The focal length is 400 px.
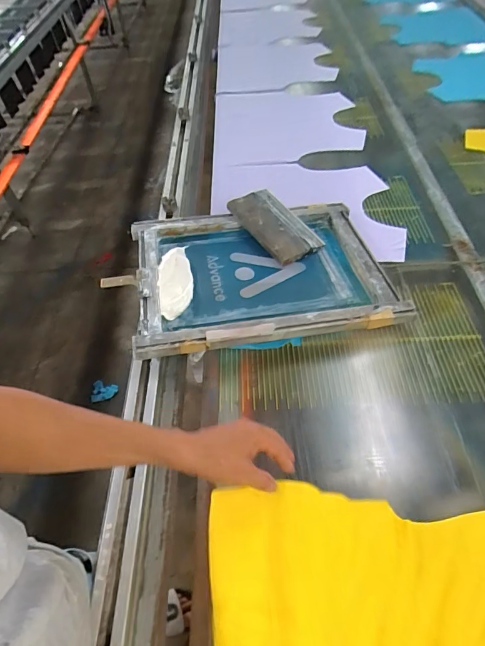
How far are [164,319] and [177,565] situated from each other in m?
0.87

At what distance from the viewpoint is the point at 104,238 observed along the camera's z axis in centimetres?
204.4

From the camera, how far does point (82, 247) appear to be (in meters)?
1.96

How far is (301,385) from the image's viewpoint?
730 mm

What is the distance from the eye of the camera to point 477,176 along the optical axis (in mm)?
1040

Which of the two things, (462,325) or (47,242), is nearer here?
(462,325)

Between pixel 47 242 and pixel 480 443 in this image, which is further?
pixel 47 242

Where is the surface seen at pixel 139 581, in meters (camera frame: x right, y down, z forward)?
(-0.138, 0.349, 0.544)

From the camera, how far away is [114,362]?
1760mm

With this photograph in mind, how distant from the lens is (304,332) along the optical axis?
729mm

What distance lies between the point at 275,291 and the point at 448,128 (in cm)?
86.4

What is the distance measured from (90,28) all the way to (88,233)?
109.6 centimetres

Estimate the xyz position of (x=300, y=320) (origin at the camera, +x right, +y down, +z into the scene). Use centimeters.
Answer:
(10.4, -0.5, 73.0)

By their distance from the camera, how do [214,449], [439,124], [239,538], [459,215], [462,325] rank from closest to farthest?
[214,449] < [239,538] < [462,325] < [459,215] < [439,124]

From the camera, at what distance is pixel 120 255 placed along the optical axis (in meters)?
1.91

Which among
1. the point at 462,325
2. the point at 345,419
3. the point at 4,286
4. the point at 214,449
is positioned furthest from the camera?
the point at 4,286

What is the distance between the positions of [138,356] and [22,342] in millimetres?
1376

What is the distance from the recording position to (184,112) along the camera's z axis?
1268 millimetres

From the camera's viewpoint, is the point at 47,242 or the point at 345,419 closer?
the point at 345,419

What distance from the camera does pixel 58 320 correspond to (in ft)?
5.93

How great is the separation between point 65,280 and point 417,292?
1547 mm

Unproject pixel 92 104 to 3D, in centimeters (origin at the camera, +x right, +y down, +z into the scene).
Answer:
(-92.7, -135.2, 250.3)

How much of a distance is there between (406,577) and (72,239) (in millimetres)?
1966
